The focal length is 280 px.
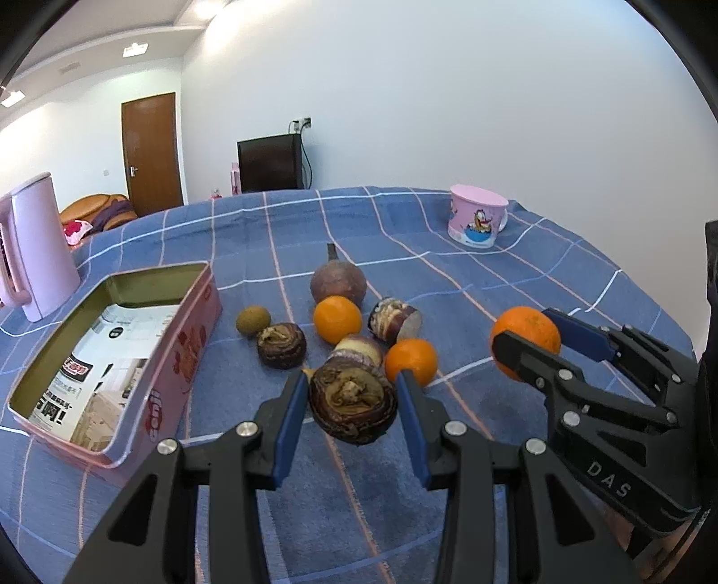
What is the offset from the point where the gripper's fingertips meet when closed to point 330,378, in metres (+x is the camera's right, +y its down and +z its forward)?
(-0.009, -0.004, -0.015)

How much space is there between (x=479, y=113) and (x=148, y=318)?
121.9 cm

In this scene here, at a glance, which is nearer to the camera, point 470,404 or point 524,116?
point 470,404

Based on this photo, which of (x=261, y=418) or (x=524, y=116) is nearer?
(x=261, y=418)

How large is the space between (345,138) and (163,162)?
11.208 ft

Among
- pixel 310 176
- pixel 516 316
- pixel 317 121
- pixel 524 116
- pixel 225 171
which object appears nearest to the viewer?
pixel 516 316

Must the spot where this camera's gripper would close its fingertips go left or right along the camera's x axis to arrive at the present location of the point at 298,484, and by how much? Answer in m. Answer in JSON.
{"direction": "left", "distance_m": 0.028}

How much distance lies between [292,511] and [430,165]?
1286mm

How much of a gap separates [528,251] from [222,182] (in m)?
2.976

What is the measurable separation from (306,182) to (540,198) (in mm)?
1389

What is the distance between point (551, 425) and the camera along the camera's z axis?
74mm

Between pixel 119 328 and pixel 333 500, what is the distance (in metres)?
0.265

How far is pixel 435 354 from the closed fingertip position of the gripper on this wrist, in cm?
7.2

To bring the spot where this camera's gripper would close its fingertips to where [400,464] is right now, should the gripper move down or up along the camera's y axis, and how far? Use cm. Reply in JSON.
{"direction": "down", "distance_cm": 5.1}

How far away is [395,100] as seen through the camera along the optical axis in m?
1.026

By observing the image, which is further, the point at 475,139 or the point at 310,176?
the point at 310,176

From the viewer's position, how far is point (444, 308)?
25.1 cm

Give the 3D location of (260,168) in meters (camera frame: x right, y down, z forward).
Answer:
(-0.647, -0.980, 1.685)

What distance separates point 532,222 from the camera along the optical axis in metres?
0.402

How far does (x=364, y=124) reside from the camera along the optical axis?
3.943 feet

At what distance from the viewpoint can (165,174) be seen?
3.063 meters

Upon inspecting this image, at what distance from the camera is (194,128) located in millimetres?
2570

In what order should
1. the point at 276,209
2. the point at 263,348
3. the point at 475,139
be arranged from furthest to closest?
the point at 475,139, the point at 276,209, the point at 263,348

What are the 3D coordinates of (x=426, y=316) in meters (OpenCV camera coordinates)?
(0.067, 0.008, 0.241)

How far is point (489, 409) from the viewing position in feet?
0.517

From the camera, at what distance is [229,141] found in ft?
6.942

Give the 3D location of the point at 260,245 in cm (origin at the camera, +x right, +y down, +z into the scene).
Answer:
(-13.0, -8.9, 37.2)
